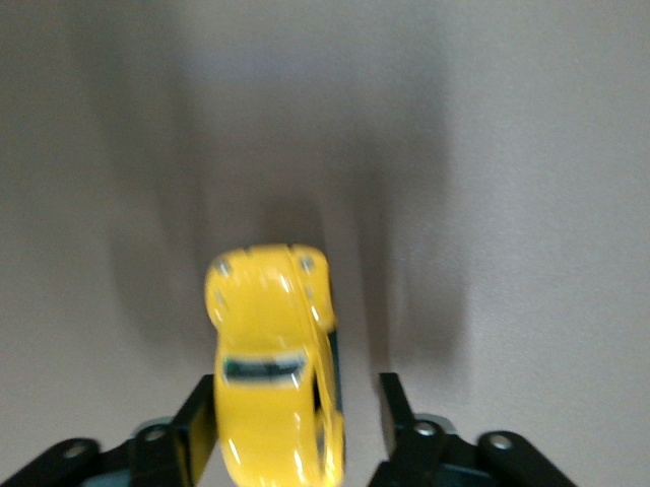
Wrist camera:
The side-to-side move that centers the gripper on the yellow beetle car is 1 centimetre to the left.
Looking through the wrist camera, the vertical separation between the gripper's forward line and the yellow beetle car is 5 centimetres up.
